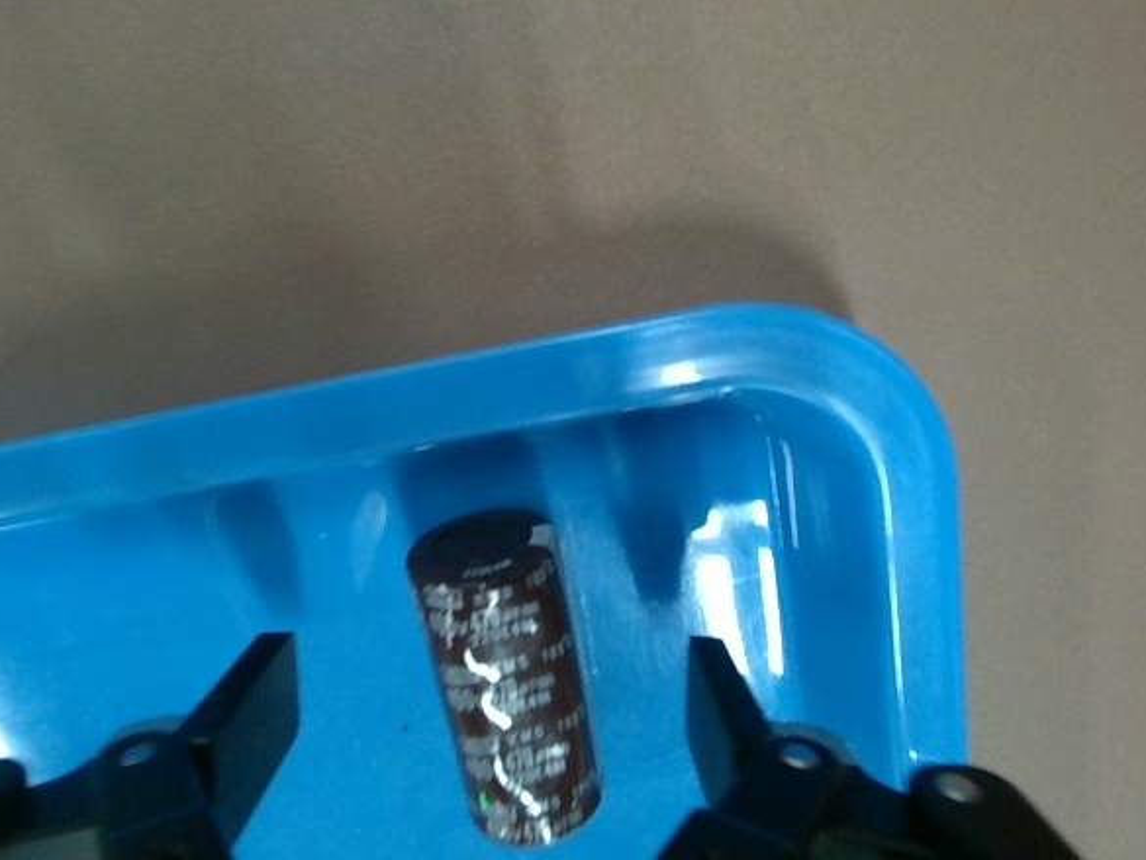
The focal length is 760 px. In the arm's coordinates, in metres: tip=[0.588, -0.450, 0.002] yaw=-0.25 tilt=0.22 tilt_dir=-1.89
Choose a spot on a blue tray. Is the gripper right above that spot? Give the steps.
Blue tray: pixel (827, 371)
Where the gripper would land: (491, 685)
Gap right in the picture ≈ 0.057 m
Gap up in the picture ≈ 0.076 m
Picture right, in the arm's axes = (cos(yaw), sin(yaw)) = (cos(-0.25), sin(-0.25)) = (0.969, -0.247)
Picture up, in the arm's axes = (-sin(yaw), cos(yaw)) = (0.247, 0.969)
Move = gap right * picture right + gap up * picture up = 0.057 * (0.969, -0.247) + 0.076 * (0.247, 0.969) = (0.074, 0.060) m
Target = tip + move = (0.588, -0.450) + (0.074, 0.060) = (0.662, -0.390) m
Length of the move = sqrt(0.074^2 + 0.060^2) = 0.095 m
Lined up (within 0.02 m)? 0.095 >= 0.02, so no
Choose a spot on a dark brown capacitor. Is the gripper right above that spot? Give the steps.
Dark brown capacitor: pixel (504, 674)
Where the gripper would land: (491, 685)
Gap right in the picture ≈ 0.005 m
Gap up in the picture ≈ 0.020 m
Picture right, in the arm's axes = (cos(yaw), sin(yaw)) = (cos(-0.25), sin(-0.25)) = (0.969, -0.247)
Picture up, in the arm's axes = (-sin(yaw), cos(yaw)) = (0.247, 0.969)
Move = gap right * picture right + gap up * picture up = 0.005 * (0.969, -0.247) + 0.020 * (0.247, 0.969) = (0.010, 0.018) m
Target = tip + move = (0.588, -0.450) + (0.010, 0.018) = (0.598, -0.432) m
Length of the move = sqrt(0.010^2 + 0.018^2) = 0.021 m
Lined up (within 0.02 m)? 0.021 >= 0.02, so no
